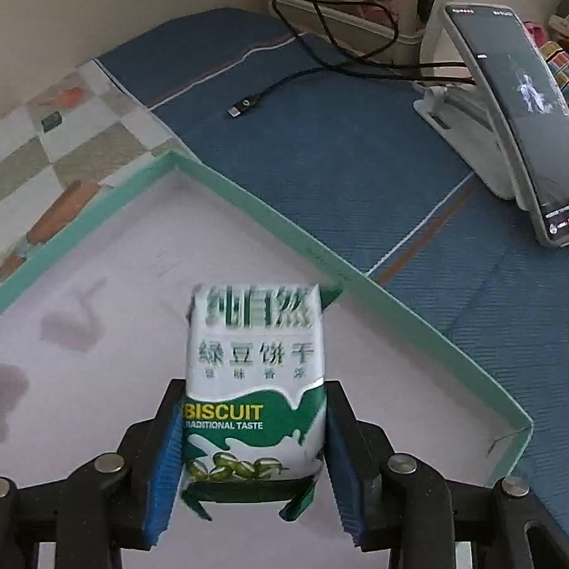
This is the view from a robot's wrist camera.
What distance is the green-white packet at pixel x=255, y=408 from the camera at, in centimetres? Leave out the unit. 10.0
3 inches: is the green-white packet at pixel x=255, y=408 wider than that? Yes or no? no
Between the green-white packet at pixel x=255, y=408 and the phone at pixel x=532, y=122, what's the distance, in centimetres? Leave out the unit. 22.0
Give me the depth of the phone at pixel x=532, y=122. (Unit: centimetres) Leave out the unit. 16.9
